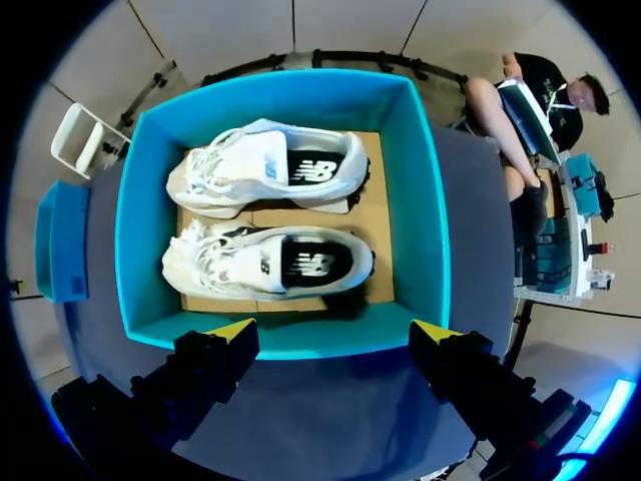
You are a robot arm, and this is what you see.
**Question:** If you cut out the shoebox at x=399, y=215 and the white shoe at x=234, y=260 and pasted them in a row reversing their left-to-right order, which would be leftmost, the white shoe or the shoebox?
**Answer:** the shoebox

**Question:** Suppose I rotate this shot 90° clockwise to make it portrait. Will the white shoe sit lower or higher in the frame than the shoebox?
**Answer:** higher

